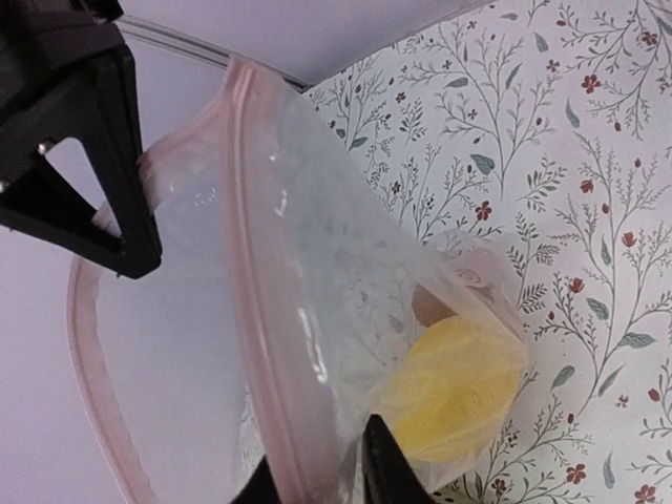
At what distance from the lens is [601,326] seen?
21.5 centimetres

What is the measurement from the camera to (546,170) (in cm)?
27.1

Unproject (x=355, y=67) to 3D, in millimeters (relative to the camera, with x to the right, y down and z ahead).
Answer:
(37, -291, 530)

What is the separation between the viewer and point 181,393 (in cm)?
59.2

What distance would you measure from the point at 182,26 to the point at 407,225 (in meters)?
0.548

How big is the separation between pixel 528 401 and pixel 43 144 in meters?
0.338

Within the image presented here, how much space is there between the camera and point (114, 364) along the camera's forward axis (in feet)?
1.715

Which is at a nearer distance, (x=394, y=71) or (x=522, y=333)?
(x=522, y=333)

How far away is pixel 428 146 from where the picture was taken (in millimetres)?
387

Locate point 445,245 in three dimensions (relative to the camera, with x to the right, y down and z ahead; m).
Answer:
(0.114, -0.002, 0.350)

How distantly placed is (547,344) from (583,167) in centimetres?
15.0

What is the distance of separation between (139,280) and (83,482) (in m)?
0.418

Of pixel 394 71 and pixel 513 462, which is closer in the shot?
pixel 513 462

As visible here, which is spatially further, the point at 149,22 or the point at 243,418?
the point at 243,418

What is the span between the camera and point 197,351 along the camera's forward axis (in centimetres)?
61.5

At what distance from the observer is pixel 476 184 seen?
1.085 ft

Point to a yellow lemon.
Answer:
(457, 383)

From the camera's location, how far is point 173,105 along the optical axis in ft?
1.922
